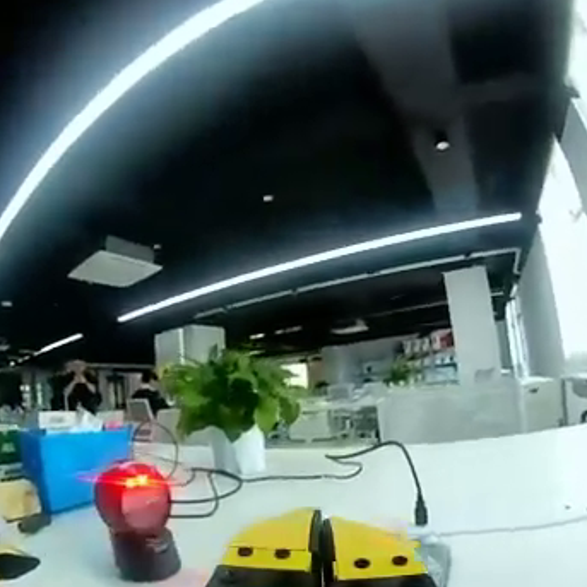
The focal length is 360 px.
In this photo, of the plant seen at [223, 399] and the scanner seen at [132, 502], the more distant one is the plant.
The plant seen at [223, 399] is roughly 9 in across.
